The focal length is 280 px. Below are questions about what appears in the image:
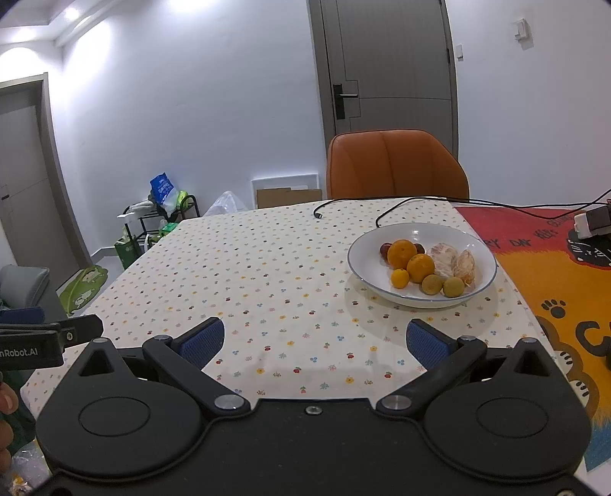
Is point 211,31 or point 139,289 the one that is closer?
point 139,289

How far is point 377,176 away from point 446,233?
427mm

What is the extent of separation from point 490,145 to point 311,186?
3.715ft

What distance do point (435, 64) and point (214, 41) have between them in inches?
57.17

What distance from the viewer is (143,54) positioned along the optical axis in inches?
57.98

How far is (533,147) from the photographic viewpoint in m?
0.83

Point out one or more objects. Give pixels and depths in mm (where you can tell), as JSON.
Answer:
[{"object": "dotted tablecloth", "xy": [267, 275], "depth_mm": 438}, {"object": "white bowl", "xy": [382, 240], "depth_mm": 440}, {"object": "black cable", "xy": [380, 217]}, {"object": "orange chair", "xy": [397, 164], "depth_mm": 826}]

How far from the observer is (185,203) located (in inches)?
74.49

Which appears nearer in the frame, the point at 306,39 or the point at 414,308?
the point at 414,308

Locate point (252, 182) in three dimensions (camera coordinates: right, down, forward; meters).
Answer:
(-0.420, -0.477, 1.876)

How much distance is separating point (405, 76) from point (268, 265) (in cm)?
163.3

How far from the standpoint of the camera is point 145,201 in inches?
75.41

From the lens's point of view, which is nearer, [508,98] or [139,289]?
[139,289]

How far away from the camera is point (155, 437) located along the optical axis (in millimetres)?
40

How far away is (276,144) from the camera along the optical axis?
5.786 ft

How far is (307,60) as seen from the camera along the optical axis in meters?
1.49

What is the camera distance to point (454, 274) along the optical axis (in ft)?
1.17

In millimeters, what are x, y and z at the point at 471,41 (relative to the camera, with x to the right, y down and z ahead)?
(856, -1158, 1057)
